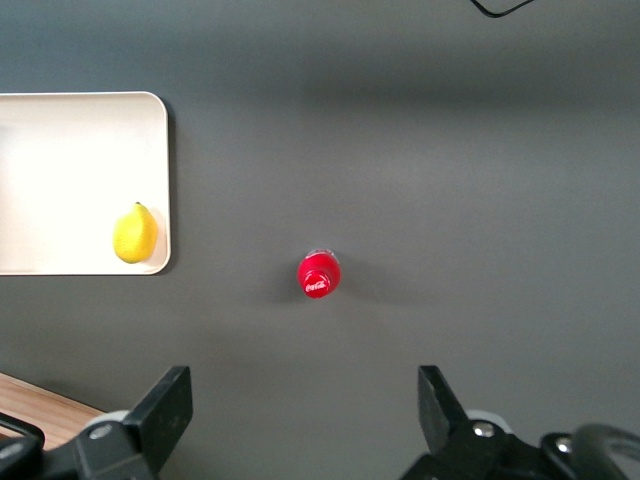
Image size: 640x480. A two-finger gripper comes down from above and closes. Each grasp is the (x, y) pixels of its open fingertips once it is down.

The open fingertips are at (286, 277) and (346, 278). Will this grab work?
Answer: Yes

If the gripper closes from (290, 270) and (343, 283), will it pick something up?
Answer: Yes

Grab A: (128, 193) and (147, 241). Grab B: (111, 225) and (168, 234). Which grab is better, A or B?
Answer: B

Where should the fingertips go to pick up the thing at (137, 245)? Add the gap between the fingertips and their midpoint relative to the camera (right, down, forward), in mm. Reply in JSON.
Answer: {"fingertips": [[110, 230], [169, 232]], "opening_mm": 87, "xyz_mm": [-267, -12, 553]}

